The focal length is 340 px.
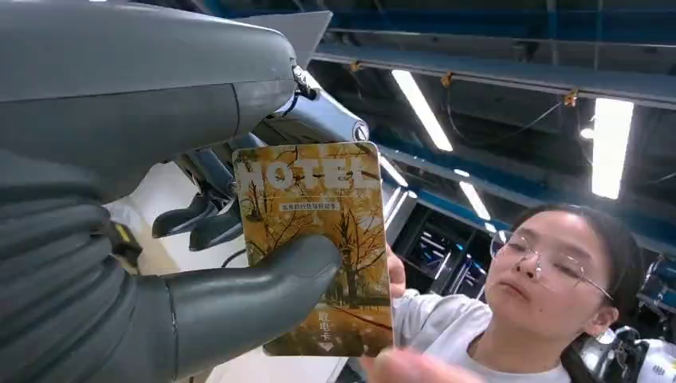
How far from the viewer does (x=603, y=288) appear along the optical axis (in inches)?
15.79
